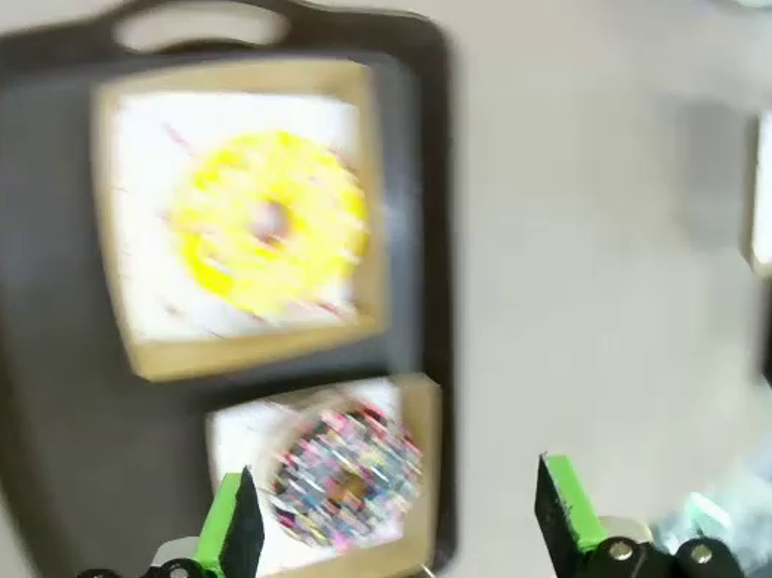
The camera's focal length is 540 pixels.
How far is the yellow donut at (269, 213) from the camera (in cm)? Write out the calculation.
Physical size ≈ 9.3 cm
Edge pixels: (192, 274), (346, 169)
Apparent size = √((346 − 192)² + (274 − 169)²) = 186 px
Depth = focal length × physical size ÷ apparent size = 540 × 9.3 ÷ 186 = 27.0 cm
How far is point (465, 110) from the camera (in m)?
0.325
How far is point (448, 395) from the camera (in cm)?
34.2
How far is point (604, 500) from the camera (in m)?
0.481
